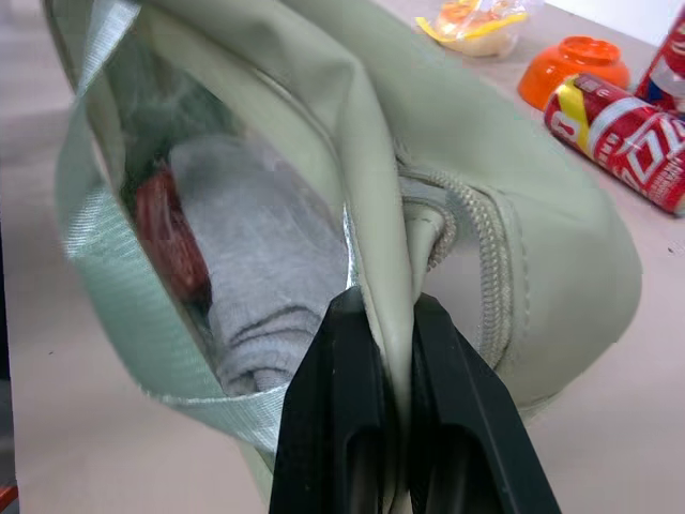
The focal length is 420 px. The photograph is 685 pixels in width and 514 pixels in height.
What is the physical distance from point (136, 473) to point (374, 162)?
7.13 inches

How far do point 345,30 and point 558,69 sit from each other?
16.04 inches

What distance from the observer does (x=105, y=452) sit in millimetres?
189

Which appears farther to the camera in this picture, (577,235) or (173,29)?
(173,29)

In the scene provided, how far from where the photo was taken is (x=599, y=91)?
1.138 feet

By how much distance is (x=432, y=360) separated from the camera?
6.5 cm

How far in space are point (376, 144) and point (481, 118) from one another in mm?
31

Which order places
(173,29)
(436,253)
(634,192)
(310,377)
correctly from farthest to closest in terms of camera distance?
(634,192) → (173,29) → (436,253) → (310,377)

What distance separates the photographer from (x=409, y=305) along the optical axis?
2.84 inches

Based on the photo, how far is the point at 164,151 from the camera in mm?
177

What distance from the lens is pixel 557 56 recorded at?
1.397 feet

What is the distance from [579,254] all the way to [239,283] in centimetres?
10.6

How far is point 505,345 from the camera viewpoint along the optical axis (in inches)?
3.42

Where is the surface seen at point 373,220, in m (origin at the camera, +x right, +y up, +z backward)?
(0.006, 0.006, -0.076)

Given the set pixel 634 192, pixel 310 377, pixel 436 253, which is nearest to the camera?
pixel 310 377

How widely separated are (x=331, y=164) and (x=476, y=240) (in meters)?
0.037

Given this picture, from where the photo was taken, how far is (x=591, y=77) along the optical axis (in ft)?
1.181

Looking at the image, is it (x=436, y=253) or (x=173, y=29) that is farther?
(x=173, y=29)

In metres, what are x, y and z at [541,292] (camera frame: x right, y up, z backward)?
(0.041, -0.008, -0.085)

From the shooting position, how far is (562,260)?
0.087m

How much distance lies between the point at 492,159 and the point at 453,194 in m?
0.018

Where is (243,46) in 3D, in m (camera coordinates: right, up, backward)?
(-0.023, 0.051, -0.103)
